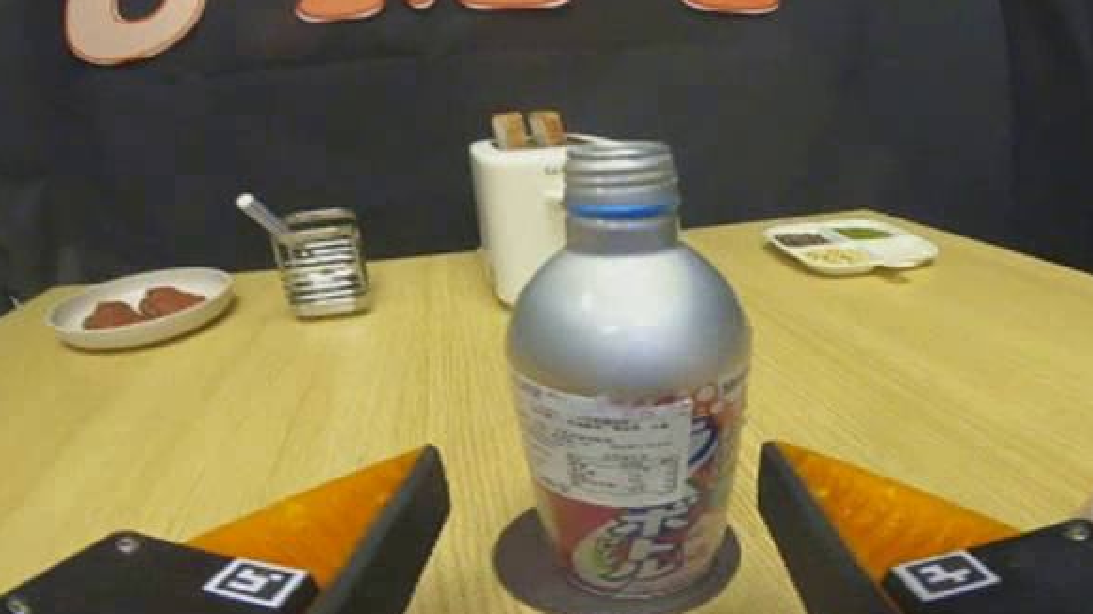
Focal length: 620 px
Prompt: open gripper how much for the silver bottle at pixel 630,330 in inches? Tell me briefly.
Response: Close to 2.4in.

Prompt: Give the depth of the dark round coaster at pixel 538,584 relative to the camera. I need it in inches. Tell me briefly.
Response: About 7.4in.

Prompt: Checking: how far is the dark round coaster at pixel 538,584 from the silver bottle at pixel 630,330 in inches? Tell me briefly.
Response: Looks like 5.0in.

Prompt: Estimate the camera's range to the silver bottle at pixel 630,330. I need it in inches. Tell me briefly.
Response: The silver bottle at pixel 630,330 sits about 5.7in away.

